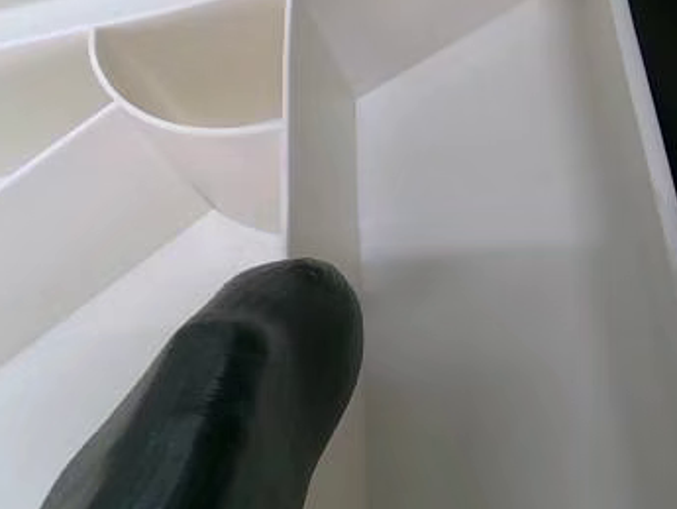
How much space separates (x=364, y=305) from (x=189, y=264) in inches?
1.65

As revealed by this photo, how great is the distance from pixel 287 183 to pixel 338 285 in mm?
17

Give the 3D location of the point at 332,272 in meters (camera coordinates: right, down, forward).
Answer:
(-0.001, 0.002, 0.111)

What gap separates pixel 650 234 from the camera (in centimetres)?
9.4

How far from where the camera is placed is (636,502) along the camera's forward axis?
92 mm

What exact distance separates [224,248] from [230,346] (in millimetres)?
76

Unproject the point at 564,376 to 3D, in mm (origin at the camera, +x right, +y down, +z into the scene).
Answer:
(29, 16, 99)

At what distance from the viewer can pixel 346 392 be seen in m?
0.107

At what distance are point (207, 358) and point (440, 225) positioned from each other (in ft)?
0.201

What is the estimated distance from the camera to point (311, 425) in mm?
88

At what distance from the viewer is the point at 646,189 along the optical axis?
0.091m

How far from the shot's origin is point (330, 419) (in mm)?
100

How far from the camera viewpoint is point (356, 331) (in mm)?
111

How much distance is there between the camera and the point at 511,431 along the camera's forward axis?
101mm

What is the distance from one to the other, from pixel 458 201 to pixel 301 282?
38 mm

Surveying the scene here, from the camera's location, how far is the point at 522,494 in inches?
4.00

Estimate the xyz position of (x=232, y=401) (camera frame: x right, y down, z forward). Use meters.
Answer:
(-0.008, 0.012, 0.067)
